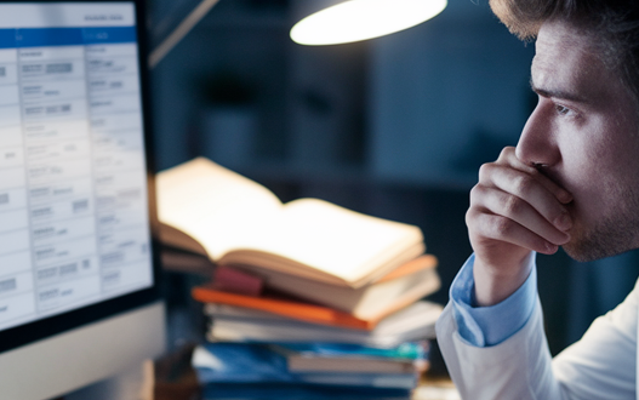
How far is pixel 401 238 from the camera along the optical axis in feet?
5.29

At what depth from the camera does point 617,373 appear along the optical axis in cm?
138

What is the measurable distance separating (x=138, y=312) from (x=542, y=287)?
5.82 ft

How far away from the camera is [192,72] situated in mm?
3716

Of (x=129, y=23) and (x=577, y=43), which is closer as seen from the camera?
(x=577, y=43)

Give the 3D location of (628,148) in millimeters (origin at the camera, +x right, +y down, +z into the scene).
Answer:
(304, -50, 1081)

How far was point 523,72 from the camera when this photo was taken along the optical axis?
329cm

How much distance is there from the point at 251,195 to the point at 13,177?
59cm

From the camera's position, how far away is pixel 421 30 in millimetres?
3144

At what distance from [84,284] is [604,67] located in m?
0.66

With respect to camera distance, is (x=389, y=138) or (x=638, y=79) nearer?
(x=638, y=79)

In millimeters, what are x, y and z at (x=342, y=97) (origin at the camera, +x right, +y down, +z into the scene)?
(72, -325, 3497)

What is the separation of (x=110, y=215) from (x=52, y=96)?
0.17m

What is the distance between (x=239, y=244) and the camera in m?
1.55

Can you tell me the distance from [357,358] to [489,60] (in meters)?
2.00

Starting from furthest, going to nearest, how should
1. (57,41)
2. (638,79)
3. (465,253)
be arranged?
(465,253) → (57,41) → (638,79)

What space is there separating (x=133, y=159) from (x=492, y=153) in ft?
6.27

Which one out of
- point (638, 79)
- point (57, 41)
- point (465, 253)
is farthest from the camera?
point (465, 253)

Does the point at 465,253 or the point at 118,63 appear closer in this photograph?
the point at 118,63

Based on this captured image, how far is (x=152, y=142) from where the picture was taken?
142cm

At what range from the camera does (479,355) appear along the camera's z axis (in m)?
1.30

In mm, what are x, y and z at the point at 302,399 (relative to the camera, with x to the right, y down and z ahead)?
(-23, 274, 1465)

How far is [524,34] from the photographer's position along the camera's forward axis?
1.20 m
